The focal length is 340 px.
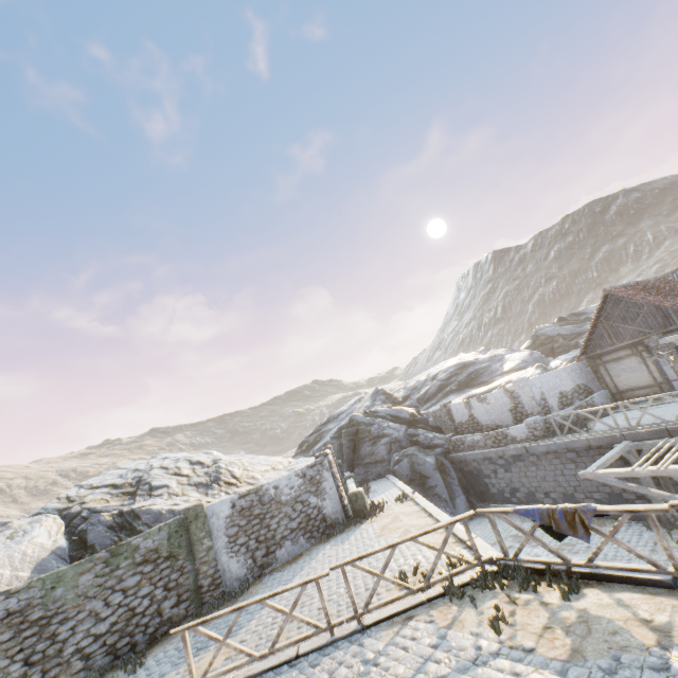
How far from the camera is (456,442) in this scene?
21.9m

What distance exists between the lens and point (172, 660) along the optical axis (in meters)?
8.60

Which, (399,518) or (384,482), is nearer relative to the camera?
(399,518)

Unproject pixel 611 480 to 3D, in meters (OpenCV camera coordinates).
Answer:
(9.02, 4.67, 11.20)

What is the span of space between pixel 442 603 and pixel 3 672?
10.9 metres

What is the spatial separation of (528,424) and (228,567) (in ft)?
49.4

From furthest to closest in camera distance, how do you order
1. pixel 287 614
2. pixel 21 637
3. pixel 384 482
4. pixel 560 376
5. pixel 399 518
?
pixel 384 482, pixel 560 376, pixel 399 518, pixel 21 637, pixel 287 614

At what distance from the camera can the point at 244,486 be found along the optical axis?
19.6 metres

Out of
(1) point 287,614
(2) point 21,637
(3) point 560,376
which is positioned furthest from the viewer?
(3) point 560,376

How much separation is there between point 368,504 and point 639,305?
16747mm

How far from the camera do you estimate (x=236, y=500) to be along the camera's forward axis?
1288cm

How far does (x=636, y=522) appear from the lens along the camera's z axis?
43.8 ft

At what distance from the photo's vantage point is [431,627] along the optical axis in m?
6.30

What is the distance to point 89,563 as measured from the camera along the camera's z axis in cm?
1001

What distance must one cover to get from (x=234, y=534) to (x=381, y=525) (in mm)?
5505

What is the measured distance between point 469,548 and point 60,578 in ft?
37.1

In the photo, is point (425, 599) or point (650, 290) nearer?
point (425, 599)

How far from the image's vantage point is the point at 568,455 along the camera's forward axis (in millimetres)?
15805

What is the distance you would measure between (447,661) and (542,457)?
14.3 metres

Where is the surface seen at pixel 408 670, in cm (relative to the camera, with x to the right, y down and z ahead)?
(112, 536, 549)

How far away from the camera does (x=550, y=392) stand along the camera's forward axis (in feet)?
61.3

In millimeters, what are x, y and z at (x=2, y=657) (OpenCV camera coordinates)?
(-8403, 7953, 8469)
